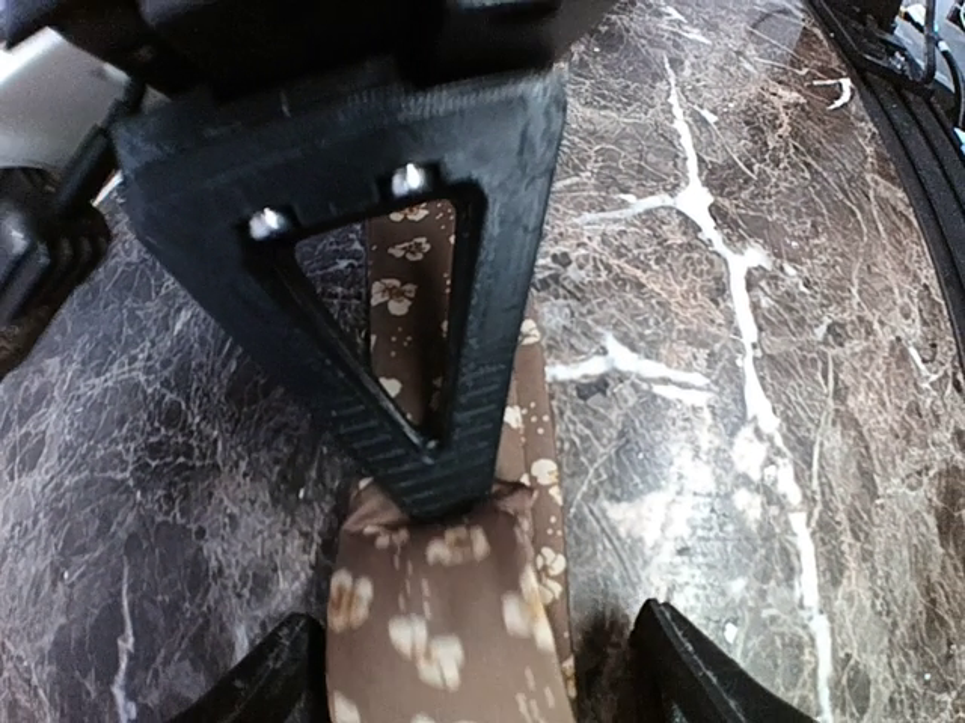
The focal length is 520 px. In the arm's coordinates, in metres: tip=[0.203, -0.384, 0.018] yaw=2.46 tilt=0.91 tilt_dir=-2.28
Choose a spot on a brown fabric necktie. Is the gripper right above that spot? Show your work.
Brown fabric necktie: pixel (453, 633)
Where the gripper would land: (482, 637)
Offset right in the image ≈ -0.005 m
Offset up in the image ≈ 0.001 m
Image right, in the arm's axes = (cos(yaw), sin(yaw)) = (cos(2.46), sin(2.46)) = (-0.777, 0.630)
Image up, in the arm's axes = (-sin(yaw), cos(yaw)) = (-0.630, -0.777)
Move = offset right * image right + offset up * image up = -0.005 * (-0.777, 0.630) + 0.001 * (-0.630, -0.777) = (0.003, -0.004) m
Target = tip + move = (0.203, -0.384) + (0.003, -0.004) = (0.206, -0.388) m
Length of the move = sqrt(0.003^2 + (-0.004)^2) = 0.005 m
Lined up (within 0.02 m)? 0.005 < 0.02, so yes
